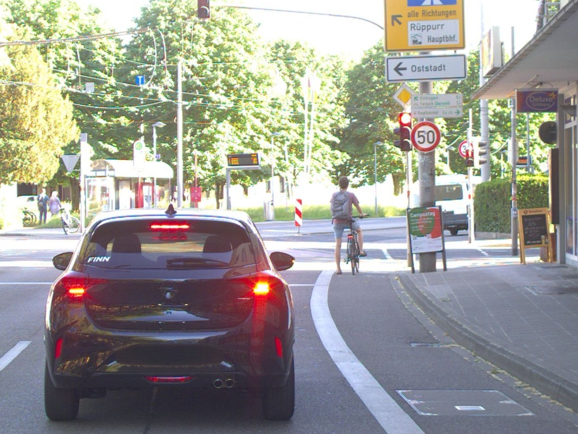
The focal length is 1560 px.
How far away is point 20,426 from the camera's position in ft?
34.9

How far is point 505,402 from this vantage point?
12.2 meters

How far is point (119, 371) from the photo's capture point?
387 inches

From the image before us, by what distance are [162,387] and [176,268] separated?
76 centimetres

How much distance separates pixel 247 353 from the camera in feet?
32.4

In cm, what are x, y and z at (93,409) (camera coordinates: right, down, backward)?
(-130, 127, -1036)

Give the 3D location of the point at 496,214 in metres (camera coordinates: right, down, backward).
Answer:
(6.81, -0.09, -51.39)

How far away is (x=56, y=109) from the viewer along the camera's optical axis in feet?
245

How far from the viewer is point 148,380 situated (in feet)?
32.1

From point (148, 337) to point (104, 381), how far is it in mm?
386

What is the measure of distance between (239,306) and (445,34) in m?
20.6

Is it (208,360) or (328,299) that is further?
(328,299)

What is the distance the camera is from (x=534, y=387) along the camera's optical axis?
43.3 ft

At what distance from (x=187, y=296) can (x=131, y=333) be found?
0.43 meters

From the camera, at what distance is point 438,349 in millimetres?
16736

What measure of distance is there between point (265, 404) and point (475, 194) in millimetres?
47512

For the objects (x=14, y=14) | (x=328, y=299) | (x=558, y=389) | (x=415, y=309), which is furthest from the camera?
(x=14, y=14)

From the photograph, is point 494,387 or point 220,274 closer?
point 220,274

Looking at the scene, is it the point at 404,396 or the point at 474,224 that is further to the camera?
the point at 474,224

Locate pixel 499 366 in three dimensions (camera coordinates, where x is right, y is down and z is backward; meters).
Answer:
(1.99, 1.40, -14.84)

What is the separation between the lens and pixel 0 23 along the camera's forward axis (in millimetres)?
72207

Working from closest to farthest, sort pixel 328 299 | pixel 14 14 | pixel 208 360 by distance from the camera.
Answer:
pixel 208 360, pixel 328 299, pixel 14 14

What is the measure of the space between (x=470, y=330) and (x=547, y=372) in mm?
4182
